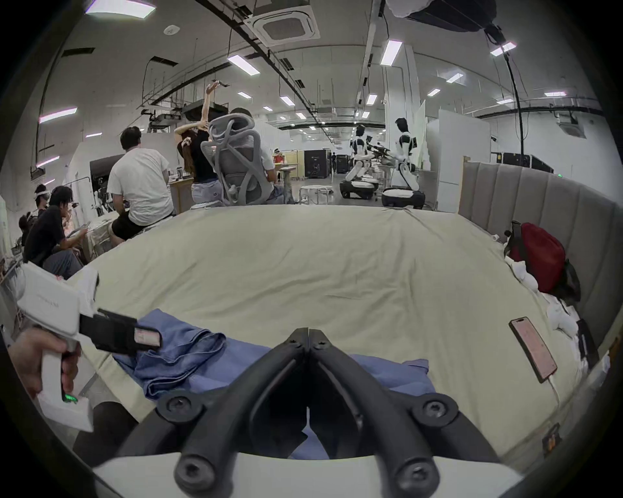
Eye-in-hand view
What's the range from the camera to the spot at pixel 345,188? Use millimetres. ~3547 mm
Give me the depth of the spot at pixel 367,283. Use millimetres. ~389 mm
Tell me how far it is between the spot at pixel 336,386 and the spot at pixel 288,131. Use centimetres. ~826.7 cm
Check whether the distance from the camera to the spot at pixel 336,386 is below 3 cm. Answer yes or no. no
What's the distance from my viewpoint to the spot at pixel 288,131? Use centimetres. ~661.1 cm
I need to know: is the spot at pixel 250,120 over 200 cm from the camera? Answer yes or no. no
